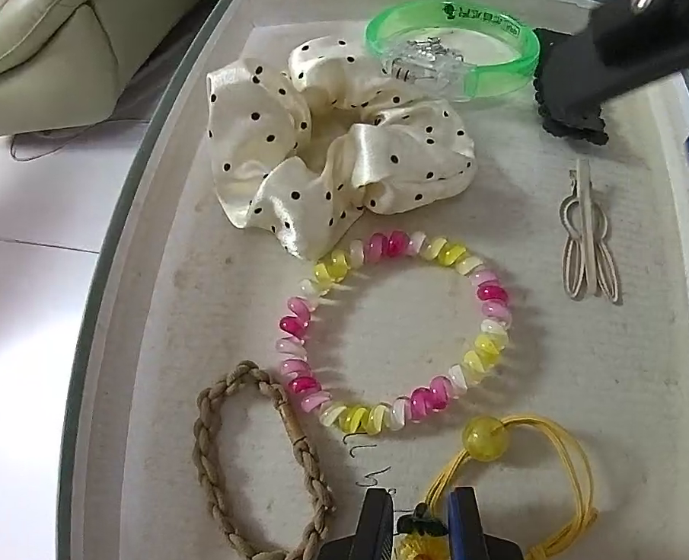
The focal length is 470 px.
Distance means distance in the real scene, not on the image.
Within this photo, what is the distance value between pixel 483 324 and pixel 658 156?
12.0cm

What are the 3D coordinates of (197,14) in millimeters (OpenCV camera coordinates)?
(-452, -794, 1182)

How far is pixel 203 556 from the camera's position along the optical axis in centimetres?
12.9

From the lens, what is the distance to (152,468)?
0.14 meters

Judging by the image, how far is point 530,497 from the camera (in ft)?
0.40

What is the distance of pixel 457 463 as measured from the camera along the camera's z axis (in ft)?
0.42

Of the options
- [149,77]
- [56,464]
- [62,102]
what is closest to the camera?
[56,464]

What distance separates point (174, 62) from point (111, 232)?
3.865 ft

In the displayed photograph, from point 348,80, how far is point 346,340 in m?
0.09

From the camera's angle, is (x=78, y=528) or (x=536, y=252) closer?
(x=78, y=528)

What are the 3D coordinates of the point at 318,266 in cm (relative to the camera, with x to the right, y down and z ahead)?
(-0.9, -0.5, 15.5)

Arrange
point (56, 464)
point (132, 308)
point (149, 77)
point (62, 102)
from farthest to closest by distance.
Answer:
point (149, 77) → point (62, 102) → point (56, 464) → point (132, 308)

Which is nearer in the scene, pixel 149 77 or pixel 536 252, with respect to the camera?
pixel 536 252

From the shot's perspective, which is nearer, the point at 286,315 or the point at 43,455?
the point at 286,315

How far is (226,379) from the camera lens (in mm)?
147

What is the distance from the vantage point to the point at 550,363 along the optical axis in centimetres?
13.9

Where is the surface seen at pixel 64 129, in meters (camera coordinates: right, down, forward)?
(-0.785, -0.455, 1.102)

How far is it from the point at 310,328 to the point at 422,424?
0.05m

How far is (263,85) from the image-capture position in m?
0.14

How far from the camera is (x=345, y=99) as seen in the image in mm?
161

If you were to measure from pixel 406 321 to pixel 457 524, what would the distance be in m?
0.07

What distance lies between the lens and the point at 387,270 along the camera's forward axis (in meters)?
0.16

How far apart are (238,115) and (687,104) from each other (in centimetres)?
17.3
